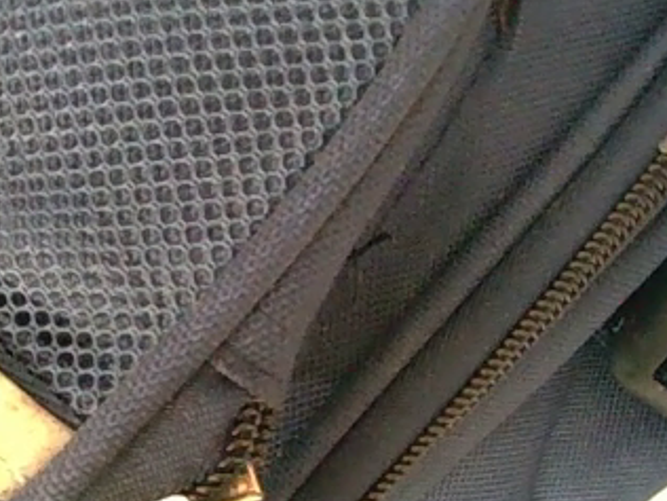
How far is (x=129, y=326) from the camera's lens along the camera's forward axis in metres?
0.08

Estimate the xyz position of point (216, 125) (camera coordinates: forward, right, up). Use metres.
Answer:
(0.080, -0.011, 0.012)

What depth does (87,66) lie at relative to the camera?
0.08m

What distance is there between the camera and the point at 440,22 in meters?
0.08

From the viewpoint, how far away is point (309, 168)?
0.08 metres

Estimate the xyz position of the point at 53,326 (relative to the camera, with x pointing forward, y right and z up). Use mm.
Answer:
(80, -28, -8)

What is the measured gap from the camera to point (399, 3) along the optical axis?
79mm

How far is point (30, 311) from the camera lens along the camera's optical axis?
0.261ft

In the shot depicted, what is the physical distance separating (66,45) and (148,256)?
0.071ft

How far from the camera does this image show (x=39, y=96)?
7.8 cm

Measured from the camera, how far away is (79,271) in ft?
0.26

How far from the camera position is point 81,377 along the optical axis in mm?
80

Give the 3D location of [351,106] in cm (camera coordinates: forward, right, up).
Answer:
(7.9, 0.1, 1.3)
